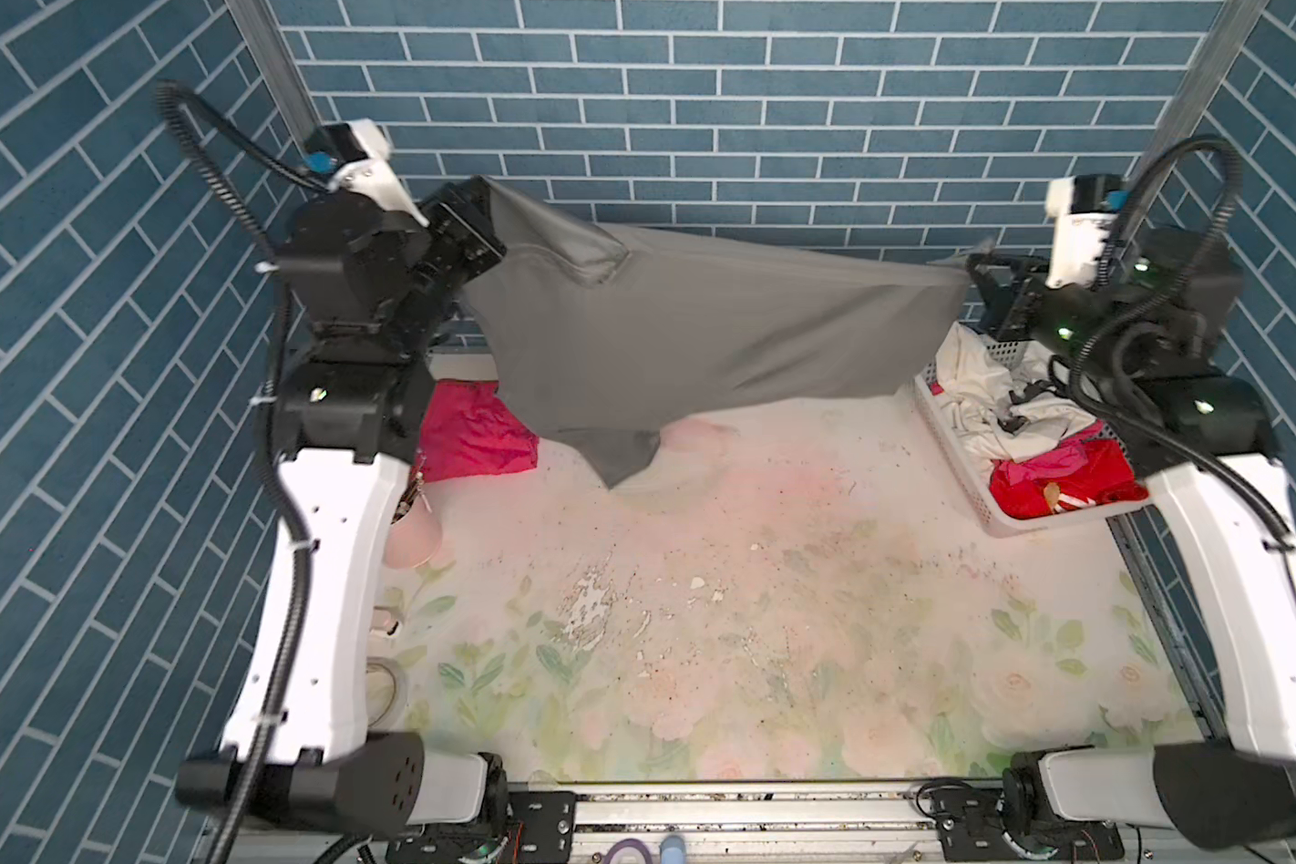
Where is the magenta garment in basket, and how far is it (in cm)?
(1037, 466), 101.0 cm
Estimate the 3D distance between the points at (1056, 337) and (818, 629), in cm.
52.3
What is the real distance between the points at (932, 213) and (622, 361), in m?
0.560
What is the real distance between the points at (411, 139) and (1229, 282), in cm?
97.2
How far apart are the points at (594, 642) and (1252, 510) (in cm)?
72.4
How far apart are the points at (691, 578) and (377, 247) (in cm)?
65.7
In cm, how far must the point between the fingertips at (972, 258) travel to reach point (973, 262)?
0.8
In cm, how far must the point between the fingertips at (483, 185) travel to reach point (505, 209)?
2.8
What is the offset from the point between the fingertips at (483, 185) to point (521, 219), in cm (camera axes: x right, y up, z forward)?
2.9, -2.5, 1.9
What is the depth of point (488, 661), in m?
0.877
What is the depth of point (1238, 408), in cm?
45.8
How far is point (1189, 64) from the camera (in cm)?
88.7
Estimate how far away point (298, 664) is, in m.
0.388
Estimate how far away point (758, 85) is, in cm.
89.9
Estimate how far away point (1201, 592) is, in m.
0.448
